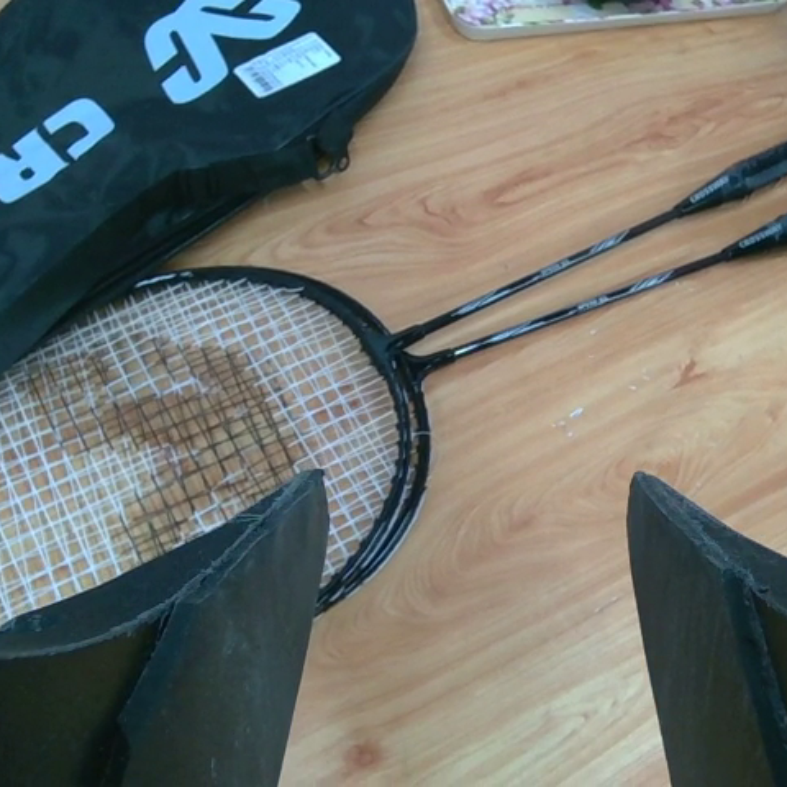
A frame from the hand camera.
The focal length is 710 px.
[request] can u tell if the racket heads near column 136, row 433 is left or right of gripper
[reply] left
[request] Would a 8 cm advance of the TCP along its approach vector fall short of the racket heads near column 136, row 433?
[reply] yes
